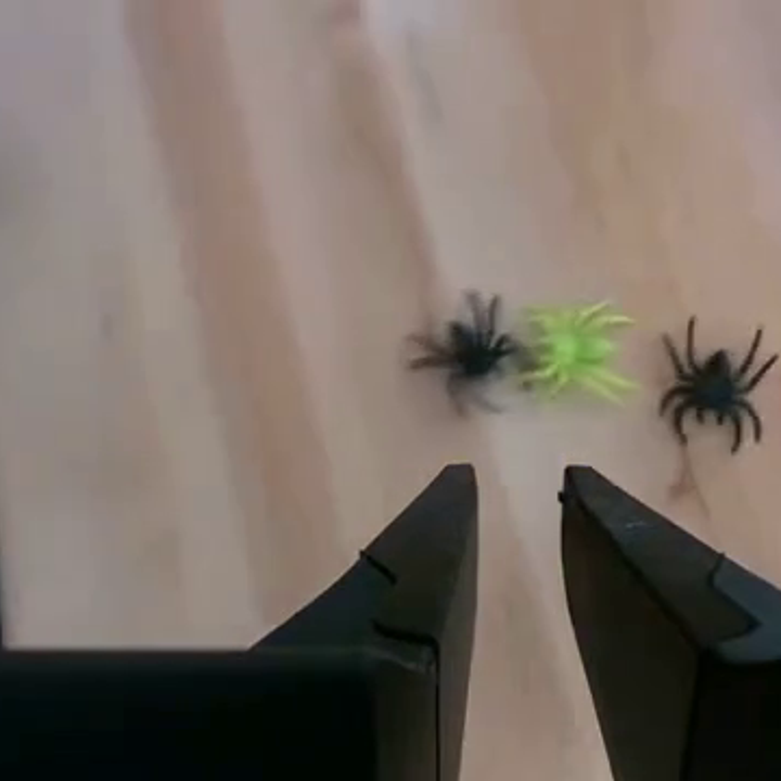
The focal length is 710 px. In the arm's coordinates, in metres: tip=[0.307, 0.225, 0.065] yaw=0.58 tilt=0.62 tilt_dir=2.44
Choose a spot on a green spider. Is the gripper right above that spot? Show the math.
Green spider: at (569, 343)
Going straight down, the gripper lands at: (566, 528)
Offset right in the picture ≈ 0.002 m
Offset up in the picture ≈ 0.047 m
Picture right, in the arm's axes = (cos(yaw), sin(yaw)) = (cos(0.58), sin(0.58)) = (0.836, 0.548)
Picture up, in the arm's axes = (-sin(yaw), cos(yaw)) = (-0.548, 0.836)
Move = offset right · picture right + offset up · picture up = 0.002 · (0.836, 0.548) + 0.047 · (-0.548, 0.836) = (-0.024, 0.040) m
Target = tip + move = (0.307, 0.225) + (-0.024, 0.040) = (0.283, 0.265) m
Length of the move = √((-0.024)² + 0.040²) = 0.047 m
Lined up (within 0.02 m)? 0.047 ≥ 0.02, so no
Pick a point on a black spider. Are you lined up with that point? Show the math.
Black spider: at (714, 387)
Going straight down, the gripper lands at: (566, 528)
Offset right in the picture ≈ 0.038 m
Offset up in the picture ≈ 0.035 m
Picture right, in the arm's axes = (cos(yaw), sin(yaw)) = (cos(0.58), sin(0.58)) = (0.836, 0.548)
Picture up, in the arm's axes = (-sin(yaw), cos(yaw)) = (-0.548, 0.836)
Move = offset right · picture right + offset up · picture up = 0.038 · (0.836, 0.548) + 0.035 · (-0.548, 0.836) = (0.013, 0.050) m
Target = tip + move = (0.307, 0.225) + (0.013, 0.050) = (0.320, 0.275) m
Length of the move = √(0.013² + 0.050²) = 0.052 m
Lined up (within 0.02 m)? 0.052 ≥ 0.02, so no
